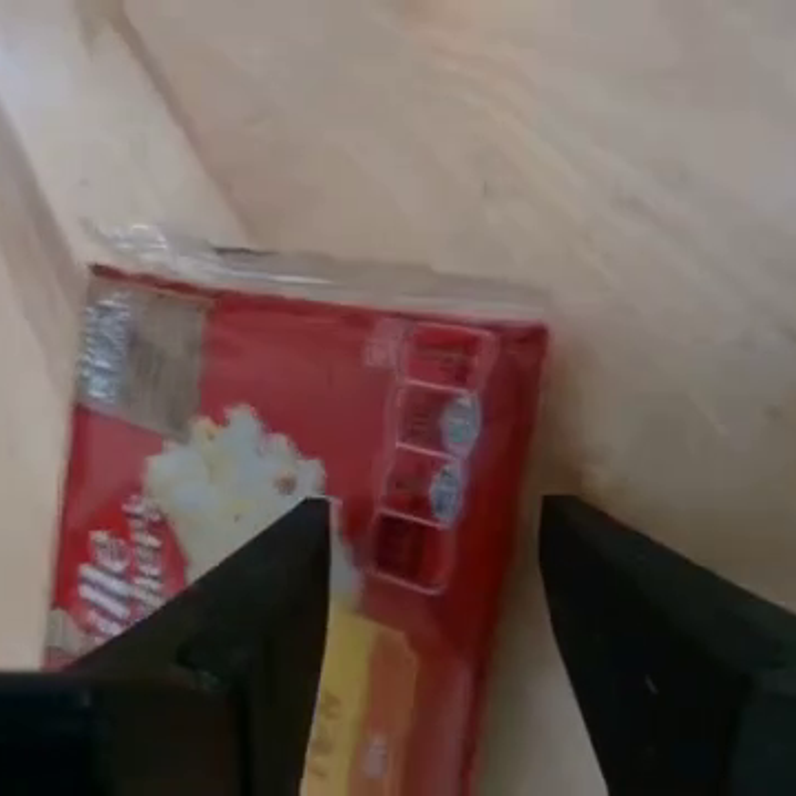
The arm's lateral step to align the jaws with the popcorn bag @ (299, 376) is 0.020 meters to the left.
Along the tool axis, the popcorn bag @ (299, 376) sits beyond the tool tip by 0.009 meters.
